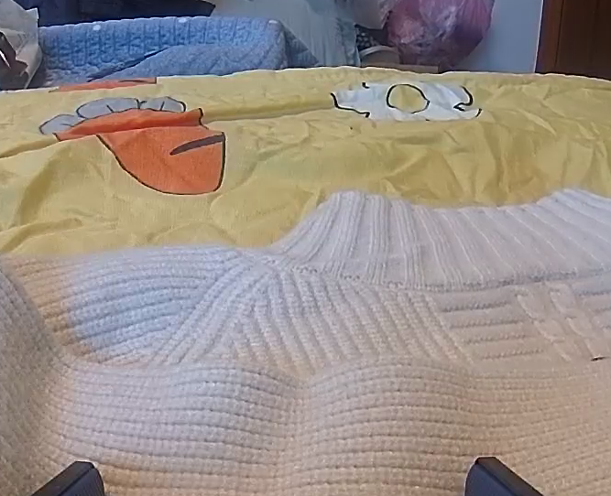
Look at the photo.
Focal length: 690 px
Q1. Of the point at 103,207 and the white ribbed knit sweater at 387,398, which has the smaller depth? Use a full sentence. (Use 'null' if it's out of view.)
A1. Weighing the point at 103,207 against the white ribbed knit sweater at 387,398 for camera distance, the nearer is the white ribbed knit sweater at 387,398.

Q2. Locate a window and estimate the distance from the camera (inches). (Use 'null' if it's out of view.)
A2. null

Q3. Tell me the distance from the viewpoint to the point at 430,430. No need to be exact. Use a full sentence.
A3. From the viewpoint of this photo, the point at 430,430 is 7 inches away.

